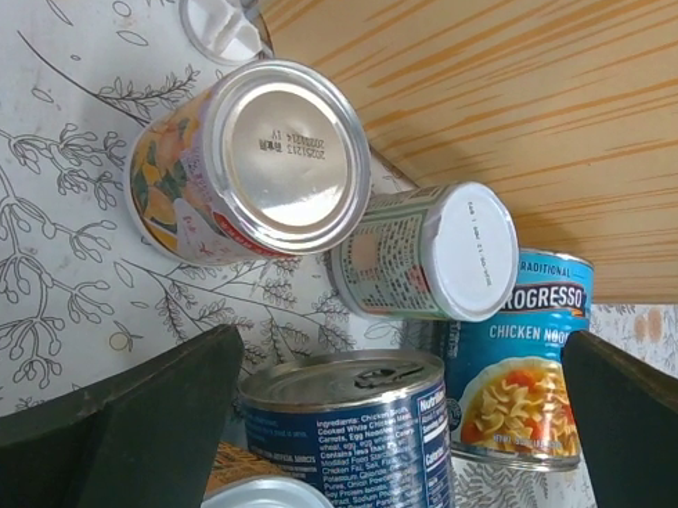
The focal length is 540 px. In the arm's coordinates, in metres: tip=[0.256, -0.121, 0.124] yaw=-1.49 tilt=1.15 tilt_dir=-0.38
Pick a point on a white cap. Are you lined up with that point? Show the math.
White cap: at (219, 29)
Spot straight below the gripper: (208, 329)
Error right in the image ≈ -0.008 m, after correcting for the viewing angle (in raw pixels, the point is right of the landing spot)
Error up in the image ≈ 0.125 m
Image right, in the arm's axes = (cos(yaw), sin(yaw)) = (cos(-1.49), sin(-1.49)) = (0.081, -0.997)
Image up, in the arm's axes = (-sin(yaw), cos(yaw)) = (0.997, 0.081)
Move = error right * image right + error up * image up = -0.008 * (0.081, -0.997) + 0.125 * (0.997, 0.081) = (0.124, 0.018) m
Target = tip + move = (0.256, -0.121) + (0.124, 0.018) = (0.380, -0.103) m
Distance to move = sqrt(0.124^2 + 0.018^2) = 0.125 m
Lined up (within 0.02 m)? 0.125 >= 0.02, so no
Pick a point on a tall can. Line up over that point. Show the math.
Tall can: at (511, 420)
Spot straight below the gripper: (208, 329)
Error right in the image ≈ 0.126 m
Error up in the image ≈ -0.046 m
Image right, in the arm's axes = (cos(yaw), sin(yaw)) = (cos(-1.49), sin(-1.49)) = (0.081, -0.997)
Image up, in the arm's axes = (-sin(yaw), cos(yaw)) = (0.997, 0.081)
Move = error right * image right + error up * image up = 0.126 * (0.081, -0.997) + (-0.046) * (0.997, 0.081) = (-0.036, -0.129) m
Target = tip + move = (0.256, -0.121) + (-0.036, -0.129) = (0.220, -0.250) m
Distance to move = sqrt((-0.036)^2 + (-0.129)^2) = 0.134 m
Lined up to begin with (within 0.02 m)? 0.134 >= 0.02, so no
